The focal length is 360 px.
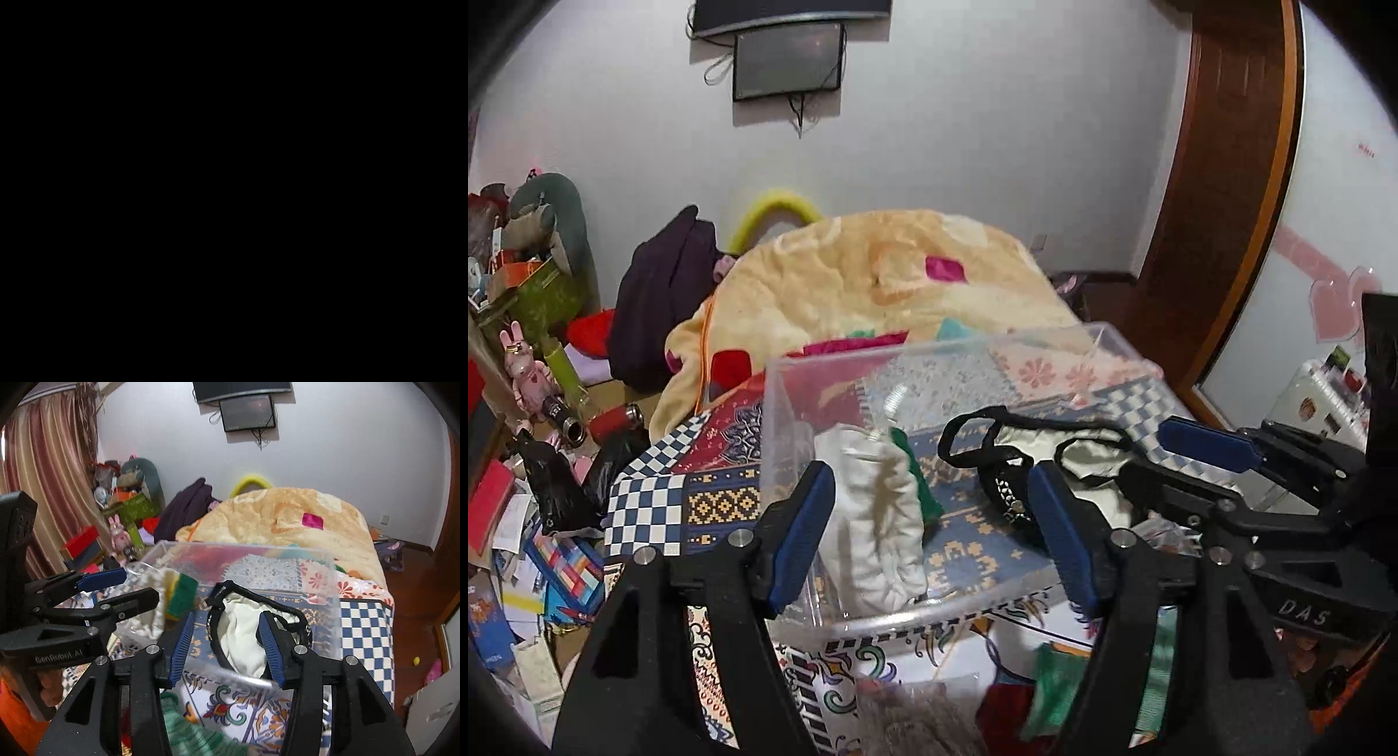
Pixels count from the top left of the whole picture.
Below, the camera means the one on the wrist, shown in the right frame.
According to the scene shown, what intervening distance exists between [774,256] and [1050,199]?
1516 millimetres

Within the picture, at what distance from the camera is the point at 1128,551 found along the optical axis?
6.6 centimetres

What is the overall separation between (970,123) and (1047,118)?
0.42m

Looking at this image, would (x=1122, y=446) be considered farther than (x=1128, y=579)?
Yes

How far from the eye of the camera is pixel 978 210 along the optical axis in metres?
1.57

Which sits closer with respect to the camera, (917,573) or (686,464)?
(917,573)

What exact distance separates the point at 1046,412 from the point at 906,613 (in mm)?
220

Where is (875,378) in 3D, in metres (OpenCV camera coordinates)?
(-0.039, 0.001, 0.236)

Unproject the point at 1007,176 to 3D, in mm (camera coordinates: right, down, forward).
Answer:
(355, -950, 1488)

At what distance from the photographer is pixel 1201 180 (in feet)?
4.61

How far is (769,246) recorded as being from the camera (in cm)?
69.1

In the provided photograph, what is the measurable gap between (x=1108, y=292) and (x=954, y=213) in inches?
45.74

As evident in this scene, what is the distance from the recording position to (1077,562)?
2.80 inches

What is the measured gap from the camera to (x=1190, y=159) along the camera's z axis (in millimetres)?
1418

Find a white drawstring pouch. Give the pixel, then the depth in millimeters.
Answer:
[875,523], 155 millimeters

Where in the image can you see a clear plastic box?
[794, 419]

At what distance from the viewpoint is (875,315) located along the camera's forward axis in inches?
23.95

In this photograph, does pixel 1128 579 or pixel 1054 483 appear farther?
pixel 1054 483

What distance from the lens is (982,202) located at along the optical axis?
1.55 m
